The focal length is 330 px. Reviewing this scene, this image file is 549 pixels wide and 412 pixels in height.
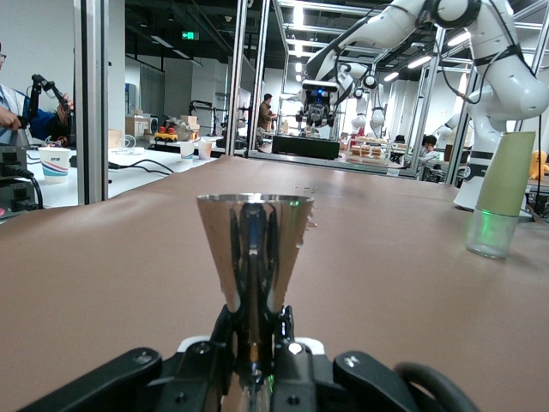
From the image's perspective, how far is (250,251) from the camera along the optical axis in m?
0.106

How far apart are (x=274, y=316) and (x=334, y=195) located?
3.194 ft

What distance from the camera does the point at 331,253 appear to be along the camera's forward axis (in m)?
0.553

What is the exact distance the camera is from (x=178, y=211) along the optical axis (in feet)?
2.271

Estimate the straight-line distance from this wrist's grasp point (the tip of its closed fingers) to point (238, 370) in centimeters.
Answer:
3.8

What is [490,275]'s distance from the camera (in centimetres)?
53.7

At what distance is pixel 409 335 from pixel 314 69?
2.957 feet

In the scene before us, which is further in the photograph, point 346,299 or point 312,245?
point 312,245

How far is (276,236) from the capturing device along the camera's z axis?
106mm

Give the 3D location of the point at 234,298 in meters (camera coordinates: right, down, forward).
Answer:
(-0.015, 0.031, 0.116)

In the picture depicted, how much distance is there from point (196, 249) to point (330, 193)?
0.674m

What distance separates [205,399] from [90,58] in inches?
24.66

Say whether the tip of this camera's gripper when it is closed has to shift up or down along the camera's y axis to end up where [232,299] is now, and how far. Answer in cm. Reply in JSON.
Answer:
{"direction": "up", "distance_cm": 3.1}

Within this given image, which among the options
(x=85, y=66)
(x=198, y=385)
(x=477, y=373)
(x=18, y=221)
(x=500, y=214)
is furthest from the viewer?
(x=500, y=214)

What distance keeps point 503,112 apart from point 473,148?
0.147 metres

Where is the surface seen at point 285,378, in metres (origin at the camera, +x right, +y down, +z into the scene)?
(0.002, 0.049, 0.096)

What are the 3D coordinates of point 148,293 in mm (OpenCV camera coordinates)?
(-142, 92, 367)

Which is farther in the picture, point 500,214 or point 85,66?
point 500,214

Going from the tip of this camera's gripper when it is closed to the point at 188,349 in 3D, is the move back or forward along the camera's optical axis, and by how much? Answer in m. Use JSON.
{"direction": "back", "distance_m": 0.045}

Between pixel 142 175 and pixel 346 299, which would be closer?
pixel 346 299

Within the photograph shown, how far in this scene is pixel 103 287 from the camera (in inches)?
14.39

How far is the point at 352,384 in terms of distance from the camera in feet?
0.335

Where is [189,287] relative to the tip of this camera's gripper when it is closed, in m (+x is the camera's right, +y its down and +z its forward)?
(-0.094, 0.029, 0.228)

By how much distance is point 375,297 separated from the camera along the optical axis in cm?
41.9

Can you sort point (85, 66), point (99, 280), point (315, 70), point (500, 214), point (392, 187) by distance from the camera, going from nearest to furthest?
point (99, 280)
point (85, 66)
point (500, 214)
point (315, 70)
point (392, 187)

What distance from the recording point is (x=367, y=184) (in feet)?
4.589

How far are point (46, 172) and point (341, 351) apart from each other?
2.871ft
